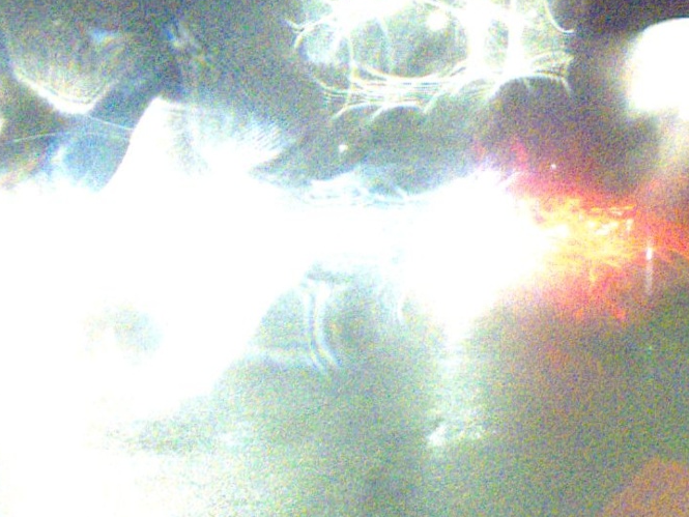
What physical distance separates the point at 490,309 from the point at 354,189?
7.47 meters

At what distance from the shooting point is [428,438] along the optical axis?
450 inches

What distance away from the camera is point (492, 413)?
12787 millimetres

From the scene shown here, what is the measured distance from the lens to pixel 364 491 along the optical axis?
9.48m

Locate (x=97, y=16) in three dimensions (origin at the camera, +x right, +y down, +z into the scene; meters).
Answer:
(-3.86, -3.65, 26.92)

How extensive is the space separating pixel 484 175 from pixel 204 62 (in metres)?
37.1

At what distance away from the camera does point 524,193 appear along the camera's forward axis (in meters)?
70.3

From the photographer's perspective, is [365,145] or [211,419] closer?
[211,419]

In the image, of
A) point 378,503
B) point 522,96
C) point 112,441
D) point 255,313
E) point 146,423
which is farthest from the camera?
point 522,96

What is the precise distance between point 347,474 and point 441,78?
60889 mm

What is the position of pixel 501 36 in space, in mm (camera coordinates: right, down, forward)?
(6585, -8859, 69822)

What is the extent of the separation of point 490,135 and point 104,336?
50.1 metres

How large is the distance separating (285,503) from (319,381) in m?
6.68

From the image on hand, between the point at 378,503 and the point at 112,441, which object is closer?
the point at 378,503

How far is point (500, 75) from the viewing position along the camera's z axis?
70.1m

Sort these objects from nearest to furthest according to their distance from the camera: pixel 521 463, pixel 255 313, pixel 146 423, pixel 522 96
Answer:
pixel 521 463 < pixel 146 423 < pixel 255 313 < pixel 522 96

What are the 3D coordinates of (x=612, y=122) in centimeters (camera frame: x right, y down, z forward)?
(391, -190, 2416)

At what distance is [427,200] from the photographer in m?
70.6

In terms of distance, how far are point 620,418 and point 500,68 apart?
5807 centimetres

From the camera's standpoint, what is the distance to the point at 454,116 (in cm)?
7039

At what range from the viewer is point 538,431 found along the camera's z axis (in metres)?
11.9

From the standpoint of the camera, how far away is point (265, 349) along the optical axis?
62.7ft

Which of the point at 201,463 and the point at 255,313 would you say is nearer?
the point at 201,463
